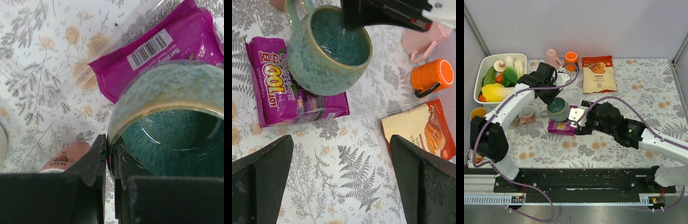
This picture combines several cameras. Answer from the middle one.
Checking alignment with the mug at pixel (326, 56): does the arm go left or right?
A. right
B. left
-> B
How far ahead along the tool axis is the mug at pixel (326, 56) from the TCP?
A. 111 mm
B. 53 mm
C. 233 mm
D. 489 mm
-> A
